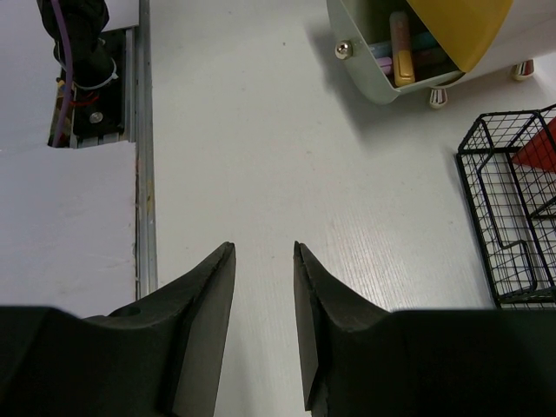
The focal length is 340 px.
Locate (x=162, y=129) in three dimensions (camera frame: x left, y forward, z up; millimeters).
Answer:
(161, 472, 117)

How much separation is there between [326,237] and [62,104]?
1.345 ft

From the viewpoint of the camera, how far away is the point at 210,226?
0.408 m

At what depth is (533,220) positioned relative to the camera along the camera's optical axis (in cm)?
37.8

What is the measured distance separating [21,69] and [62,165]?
0.719ft

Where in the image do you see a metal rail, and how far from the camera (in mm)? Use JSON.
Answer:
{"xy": [143, 174], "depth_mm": 445}

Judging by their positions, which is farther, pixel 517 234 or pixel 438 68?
pixel 438 68

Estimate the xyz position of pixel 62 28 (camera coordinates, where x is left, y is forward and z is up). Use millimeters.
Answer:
(257, 399, 220)

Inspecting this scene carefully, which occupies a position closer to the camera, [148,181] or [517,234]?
[517,234]

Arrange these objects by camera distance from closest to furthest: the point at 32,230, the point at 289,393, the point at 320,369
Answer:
the point at 320,369 < the point at 289,393 < the point at 32,230

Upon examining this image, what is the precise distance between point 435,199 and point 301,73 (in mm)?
258

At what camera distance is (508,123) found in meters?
0.432

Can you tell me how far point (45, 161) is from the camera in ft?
1.521

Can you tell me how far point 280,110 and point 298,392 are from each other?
1.135 feet

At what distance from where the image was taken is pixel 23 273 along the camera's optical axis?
0.399 m

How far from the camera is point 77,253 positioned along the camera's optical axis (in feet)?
1.327

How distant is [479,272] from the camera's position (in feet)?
1.191

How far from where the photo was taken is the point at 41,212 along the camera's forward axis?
0.431 meters
